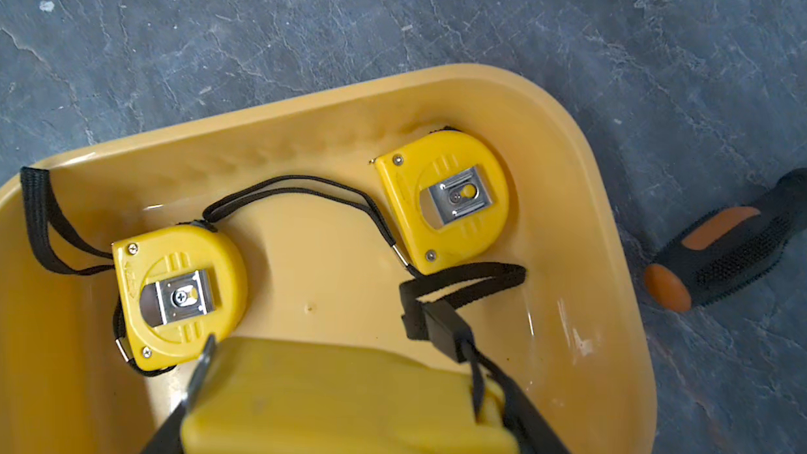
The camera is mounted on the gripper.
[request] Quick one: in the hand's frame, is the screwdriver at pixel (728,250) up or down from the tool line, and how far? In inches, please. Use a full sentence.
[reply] The gripper's vertical error to the screwdriver at pixel (728,250), expressed in its own frame, is 1.2in down.
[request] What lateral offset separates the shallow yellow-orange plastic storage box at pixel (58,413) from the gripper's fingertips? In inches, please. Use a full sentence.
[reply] The lateral move that lines the hand up with the shallow yellow-orange plastic storage box at pixel (58,413) is 4.9in to the left.
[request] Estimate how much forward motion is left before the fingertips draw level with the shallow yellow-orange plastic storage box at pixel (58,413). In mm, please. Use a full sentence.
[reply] Moving straight along its axis, the tool tip reaches the level of the shallow yellow-orange plastic storage box at pixel (58,413) after 59mm.
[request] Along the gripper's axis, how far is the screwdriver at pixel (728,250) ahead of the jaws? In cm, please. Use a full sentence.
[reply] The remaining forward travel before the fingers are even with the screwdriver at pixel (728,250) is 9.8cm.
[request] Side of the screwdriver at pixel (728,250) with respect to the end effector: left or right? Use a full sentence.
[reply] To line up with the screwdriver at pixel (728,250), the gripper must shift right.
